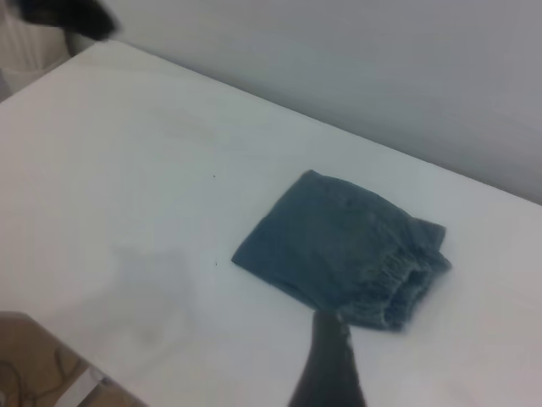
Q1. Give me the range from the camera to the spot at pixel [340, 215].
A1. roughly 76.6 centimeters

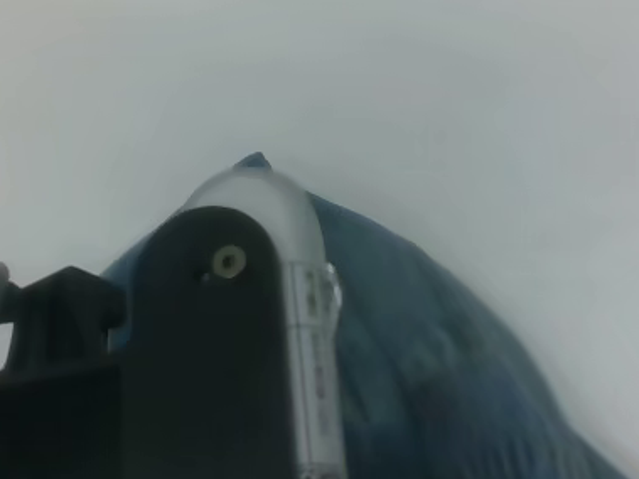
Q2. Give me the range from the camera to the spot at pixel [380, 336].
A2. roughly 41.0 centimeters

